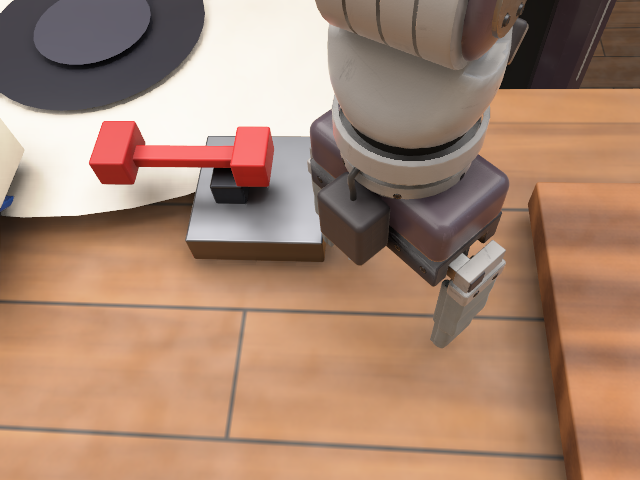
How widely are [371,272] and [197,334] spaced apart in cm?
13.3

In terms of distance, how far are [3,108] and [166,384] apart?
29.5cm

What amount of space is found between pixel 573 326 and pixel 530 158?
0.166 meters

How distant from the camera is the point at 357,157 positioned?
250 mm

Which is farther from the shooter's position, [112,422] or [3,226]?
[3,226]

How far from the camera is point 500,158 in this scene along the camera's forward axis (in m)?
0.473

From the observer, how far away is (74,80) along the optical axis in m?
0.512

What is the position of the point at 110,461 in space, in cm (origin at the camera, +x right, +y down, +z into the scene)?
(-13.3, 14.1, 37.0)

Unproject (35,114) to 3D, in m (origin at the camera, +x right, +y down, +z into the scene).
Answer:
(-0.244, -0.108, 0.499)

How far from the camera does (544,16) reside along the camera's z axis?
3.297 feet

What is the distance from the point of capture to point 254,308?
418mm

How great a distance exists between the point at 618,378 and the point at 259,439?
0.720 feet

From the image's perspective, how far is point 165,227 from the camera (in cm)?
46.0

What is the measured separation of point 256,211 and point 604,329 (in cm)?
24.4

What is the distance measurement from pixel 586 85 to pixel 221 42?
4.945ft

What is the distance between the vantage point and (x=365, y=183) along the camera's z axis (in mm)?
266

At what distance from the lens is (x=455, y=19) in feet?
0.567

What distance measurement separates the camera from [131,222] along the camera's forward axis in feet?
1.524

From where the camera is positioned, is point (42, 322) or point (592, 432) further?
point (42, 322)

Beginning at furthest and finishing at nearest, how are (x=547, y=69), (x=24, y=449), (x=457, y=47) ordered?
1. (x=547, y=69)
2. (x=24, y=449)
3. (x=457, y=47)

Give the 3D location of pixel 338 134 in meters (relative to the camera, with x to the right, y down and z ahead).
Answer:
(0.008, -0.046, 0.254)

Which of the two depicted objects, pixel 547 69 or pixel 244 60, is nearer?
pixel 244 60

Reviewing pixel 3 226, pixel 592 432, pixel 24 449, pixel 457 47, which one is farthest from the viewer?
pixel 3 226
